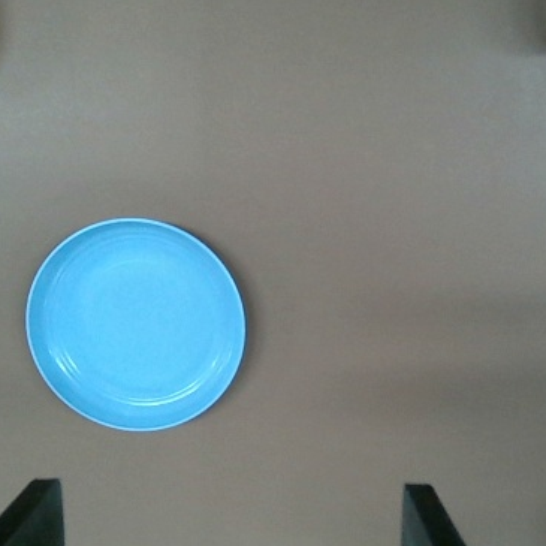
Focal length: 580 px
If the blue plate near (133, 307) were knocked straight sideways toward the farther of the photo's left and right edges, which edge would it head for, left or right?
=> right
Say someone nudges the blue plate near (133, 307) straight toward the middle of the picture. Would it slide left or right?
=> right
